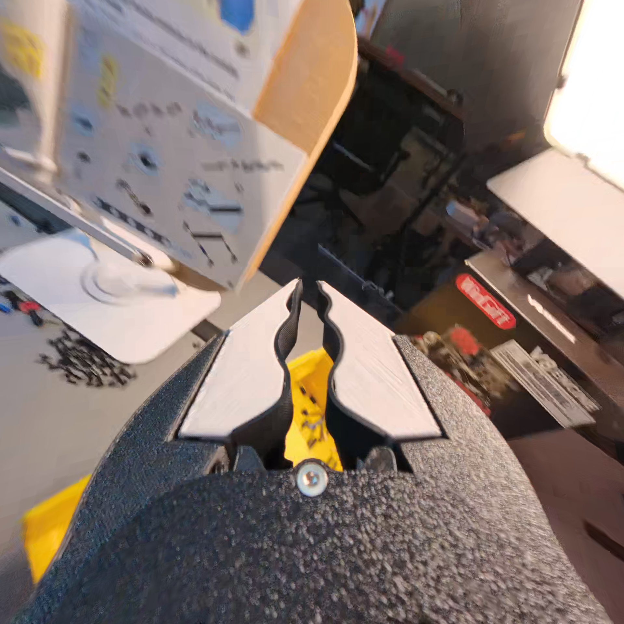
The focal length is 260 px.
What's the spatial distance between point (112, 128) and point (227, 378)?
a. 6 centimeters
b. 23 centimeters
c. 9 centimeters
d. 14 centimeters

b. 23 centimeters

Which is farther out, point (227, 378) or point (470, 74)?
a. point (470, 74)
b. point (227, 378)

a. point (470, 74)

In terms of depth, which comes first from the camera: point (562, 604) or point (298, 424)?
a. point (298, 424)
b. point (562, 604)

b. point (562, 604)

Measure point (298, 424) to point (197, 324), straight line.
a. 20 centimeters
b. 14 centimeters

a. 20 centimeters

Which object lies further away from the lens, point (306, 397) or point (112, 128)?
a. point (306, 397)
b. point (112, 128)

a. point (306, 397)

Can you tell how far point (197, 324) is from the camera?
a. 57 centimeters
b. 26 centimeters
c. 38 centimeters
d. 84 centimeters

c. 38 centimeters

In three-dimensional space, how far apart are point (306, 397) and point (470, 74)?
a. 18 centimeters
b. 39 centimeters

b. 39 centimeters

